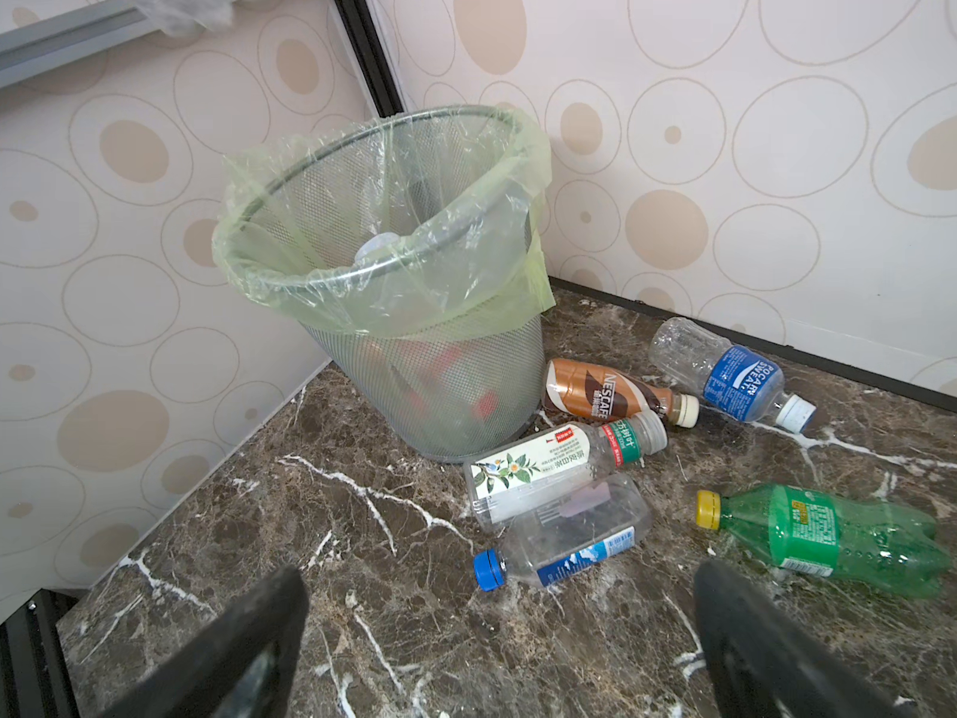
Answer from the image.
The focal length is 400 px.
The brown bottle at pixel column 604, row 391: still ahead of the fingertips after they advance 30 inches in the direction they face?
No.
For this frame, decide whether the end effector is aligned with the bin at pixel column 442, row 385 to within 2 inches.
No.
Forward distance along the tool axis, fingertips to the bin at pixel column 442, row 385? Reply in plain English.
9.9 inches along the approach axis.
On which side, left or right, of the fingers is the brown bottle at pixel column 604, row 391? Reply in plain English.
Right, judging by the image.
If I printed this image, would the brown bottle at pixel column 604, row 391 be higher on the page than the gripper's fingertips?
Yes.
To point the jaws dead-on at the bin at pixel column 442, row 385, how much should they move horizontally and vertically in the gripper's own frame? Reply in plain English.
In the tool frame, pointing the fingers straight at the bin at pixel column 442, row 385 calls for a shift of 1.9 inches to the left and 3.9 inches down.
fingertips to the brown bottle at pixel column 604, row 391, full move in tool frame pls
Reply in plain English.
Shift 4.6 inches to the right, 5.5 inches down and 12.0 inches forward.
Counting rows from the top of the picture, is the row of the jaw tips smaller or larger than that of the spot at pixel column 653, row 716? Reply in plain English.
The row number is smaller for the jaw tips.
